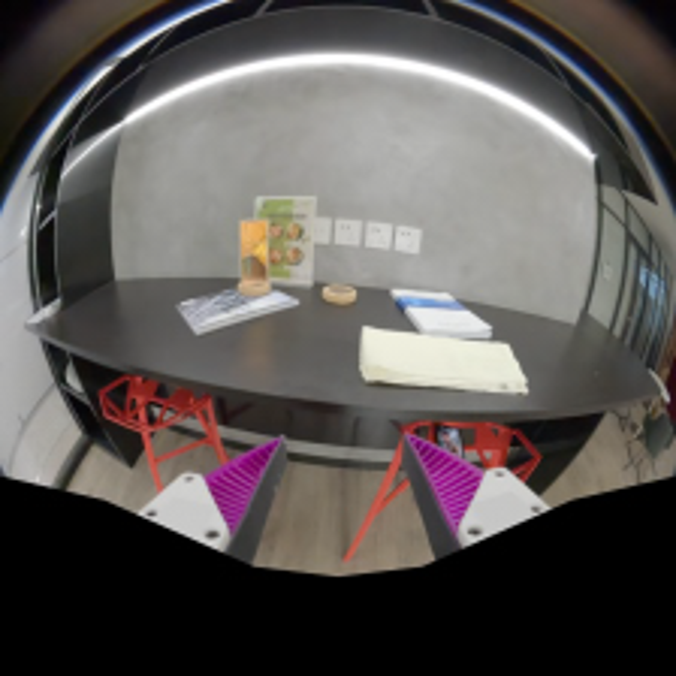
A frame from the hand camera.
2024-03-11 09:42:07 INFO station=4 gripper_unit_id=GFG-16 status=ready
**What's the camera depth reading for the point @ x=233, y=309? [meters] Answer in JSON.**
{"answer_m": 0.662}

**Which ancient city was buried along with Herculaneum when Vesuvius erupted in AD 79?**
Pompeii

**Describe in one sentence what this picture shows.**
A wide fisheye view shows a two-fingered gripper in front of a dark table with a folded pale cloth, printed material, standing cards and a small round wooden object, with red stools below and a grey wall behind.

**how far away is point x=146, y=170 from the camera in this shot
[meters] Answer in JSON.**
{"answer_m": 0.737}

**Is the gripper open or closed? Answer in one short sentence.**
The gripper is open.

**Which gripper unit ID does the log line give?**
GFG-16

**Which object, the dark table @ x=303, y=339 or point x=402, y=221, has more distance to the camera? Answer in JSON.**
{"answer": "point x=402, y=221"}

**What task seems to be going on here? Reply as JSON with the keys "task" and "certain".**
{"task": "possibly handling the folded pale cloth on the table", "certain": false}

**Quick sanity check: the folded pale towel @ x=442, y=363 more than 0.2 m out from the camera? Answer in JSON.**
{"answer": true}

